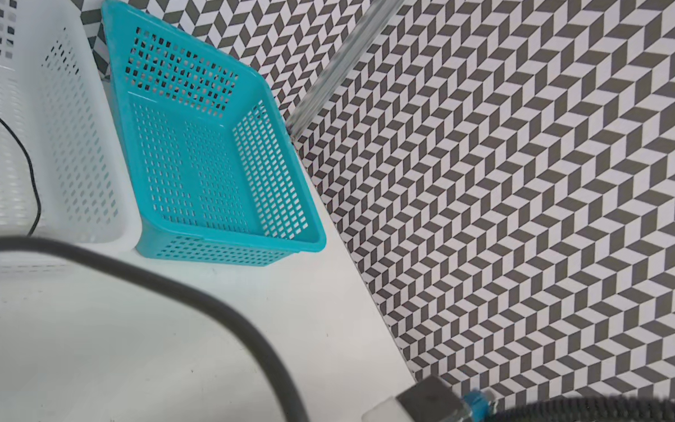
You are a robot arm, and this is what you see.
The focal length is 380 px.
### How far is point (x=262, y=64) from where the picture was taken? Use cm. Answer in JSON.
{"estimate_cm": 74.8}

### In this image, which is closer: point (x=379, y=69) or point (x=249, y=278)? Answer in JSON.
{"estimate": "point (x=249, y=278)"}

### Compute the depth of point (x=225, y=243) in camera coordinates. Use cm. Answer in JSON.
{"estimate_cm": 43.1}

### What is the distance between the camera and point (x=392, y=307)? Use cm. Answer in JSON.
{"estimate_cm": 77.1}

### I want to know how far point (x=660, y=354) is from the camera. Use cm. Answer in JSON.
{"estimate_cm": 52.2}

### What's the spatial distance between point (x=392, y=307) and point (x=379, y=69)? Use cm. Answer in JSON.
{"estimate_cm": 44.4}

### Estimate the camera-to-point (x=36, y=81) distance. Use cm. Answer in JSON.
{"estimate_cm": 46.3}

